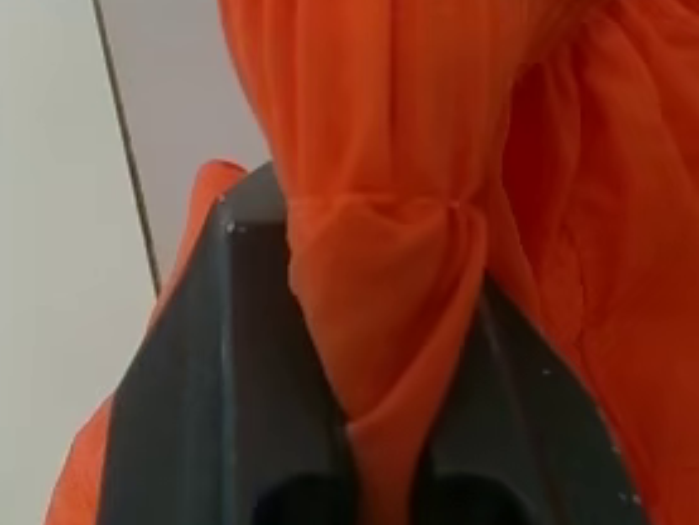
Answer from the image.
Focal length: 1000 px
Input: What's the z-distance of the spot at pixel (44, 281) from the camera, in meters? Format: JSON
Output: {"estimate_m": 0.360}
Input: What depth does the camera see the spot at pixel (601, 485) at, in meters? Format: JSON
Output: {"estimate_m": 0.065}
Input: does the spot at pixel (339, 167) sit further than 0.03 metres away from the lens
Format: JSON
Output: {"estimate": true}
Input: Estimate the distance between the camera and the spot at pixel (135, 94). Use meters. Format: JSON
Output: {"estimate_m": 0.356}
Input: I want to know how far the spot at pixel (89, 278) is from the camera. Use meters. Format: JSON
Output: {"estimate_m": 0.351}
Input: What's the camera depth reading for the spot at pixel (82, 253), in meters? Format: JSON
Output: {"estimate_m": 0.355}
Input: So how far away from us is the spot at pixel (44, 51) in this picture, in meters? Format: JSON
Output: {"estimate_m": 0.380}
